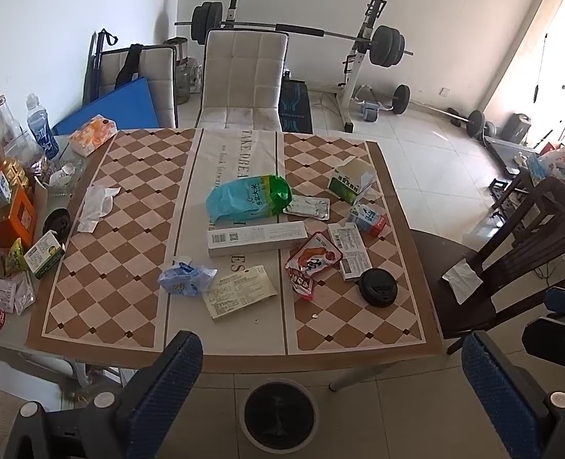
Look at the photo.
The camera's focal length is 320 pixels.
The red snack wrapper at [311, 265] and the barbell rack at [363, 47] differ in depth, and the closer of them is the red snack wrapper.
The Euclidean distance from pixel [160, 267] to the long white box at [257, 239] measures 20.9 centimeters.
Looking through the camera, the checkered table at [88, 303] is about 52.3 centimeters away.
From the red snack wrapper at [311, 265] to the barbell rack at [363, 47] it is 194.2 centimeters.
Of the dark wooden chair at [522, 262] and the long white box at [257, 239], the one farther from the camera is the dark wooden chair.
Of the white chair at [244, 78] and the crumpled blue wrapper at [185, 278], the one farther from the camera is the white chair.
